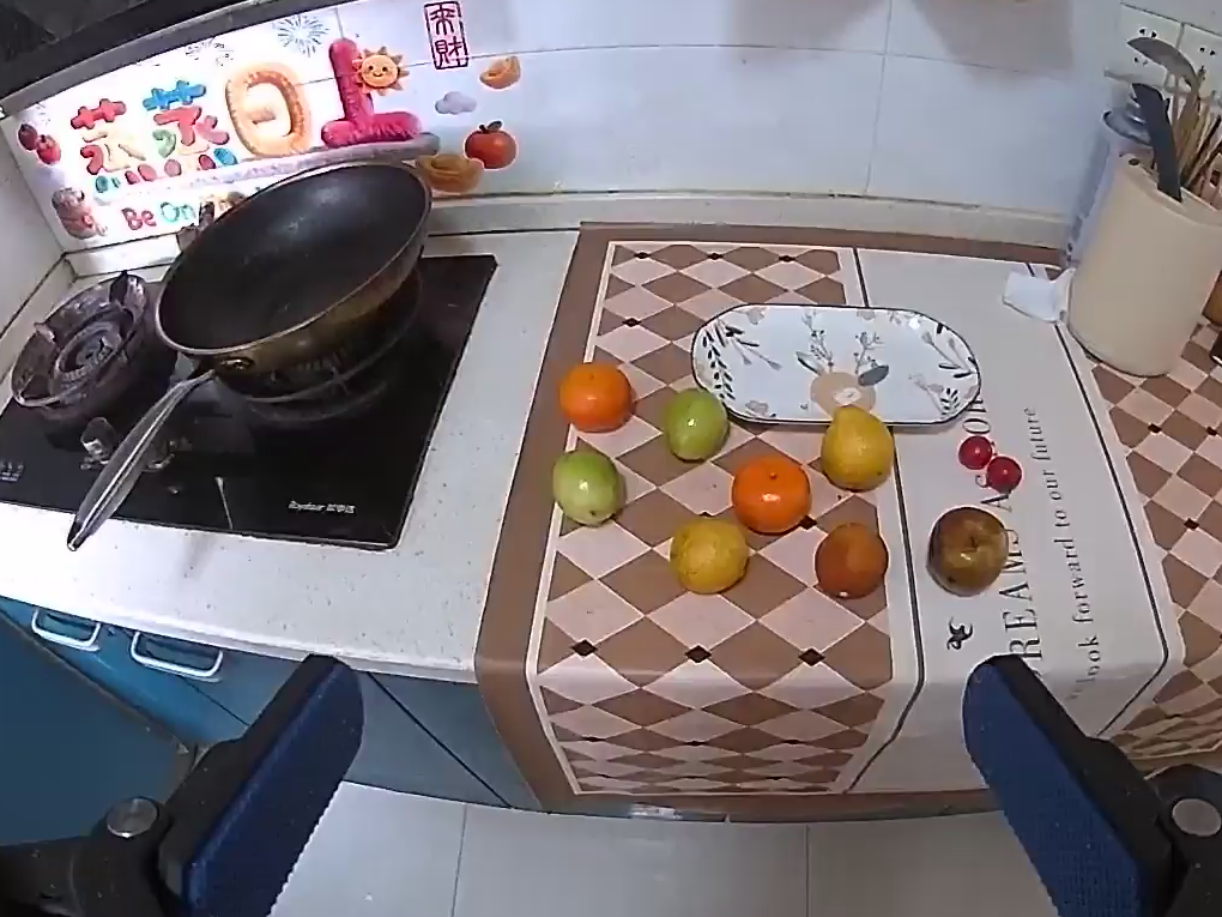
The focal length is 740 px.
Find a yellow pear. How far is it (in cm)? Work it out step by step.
Pixel: (855, 447)
Endpoints: (857, 408), (857, 490)
Size in pixels = 490 - 408 = 82 px
Actual size ~ 6.8 cm
Distance = focal length * actual size / size in pixels = 740 * 6.8 / 82 = 61.4 cm
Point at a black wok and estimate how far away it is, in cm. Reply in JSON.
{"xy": [296, 267], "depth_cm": 73.9}
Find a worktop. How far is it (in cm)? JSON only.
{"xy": [464, 495], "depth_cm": 62.3}
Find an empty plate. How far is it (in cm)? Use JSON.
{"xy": [835, 363], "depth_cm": 69.8}
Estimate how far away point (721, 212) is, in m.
0.852
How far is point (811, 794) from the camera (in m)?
0.696
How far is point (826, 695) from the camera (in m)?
0.511
